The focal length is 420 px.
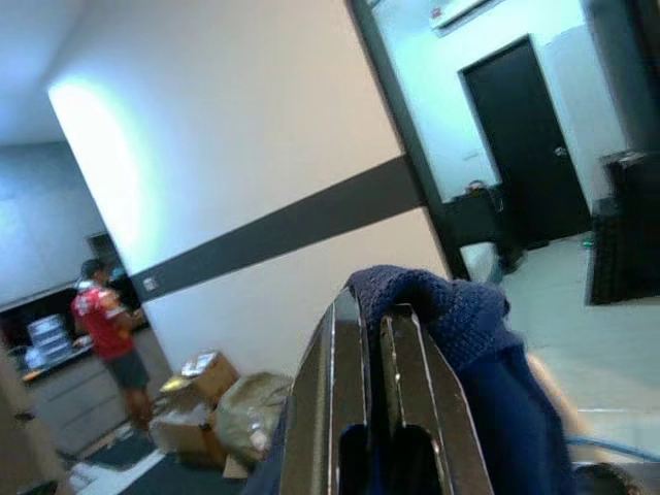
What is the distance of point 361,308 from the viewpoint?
0.088m

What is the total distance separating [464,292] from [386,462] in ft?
0.143

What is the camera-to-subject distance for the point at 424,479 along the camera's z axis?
0.064 m

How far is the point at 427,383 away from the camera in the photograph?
7.1 cm

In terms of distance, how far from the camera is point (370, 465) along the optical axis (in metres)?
0.065

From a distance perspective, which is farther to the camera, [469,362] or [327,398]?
[469,362]

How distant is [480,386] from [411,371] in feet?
0.104

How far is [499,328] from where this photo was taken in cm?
9.5

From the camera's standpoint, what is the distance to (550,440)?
96 millimetres

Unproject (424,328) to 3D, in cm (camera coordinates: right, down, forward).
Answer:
(1.8, 1.6, 8.4)

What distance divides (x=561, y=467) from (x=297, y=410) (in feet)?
0.227

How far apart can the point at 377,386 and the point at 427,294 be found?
25mm

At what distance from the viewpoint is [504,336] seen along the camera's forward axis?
0.313 feet

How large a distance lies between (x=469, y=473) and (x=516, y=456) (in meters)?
0.039

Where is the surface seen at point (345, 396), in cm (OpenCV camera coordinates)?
(0.2, 2.4, 6.8)

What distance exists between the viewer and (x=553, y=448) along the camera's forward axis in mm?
95

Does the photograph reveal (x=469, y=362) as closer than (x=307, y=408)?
No

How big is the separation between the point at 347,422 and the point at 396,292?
3.4cm

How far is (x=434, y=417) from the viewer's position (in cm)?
6.6

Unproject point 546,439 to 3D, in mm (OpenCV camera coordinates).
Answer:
(48, 44, 94)
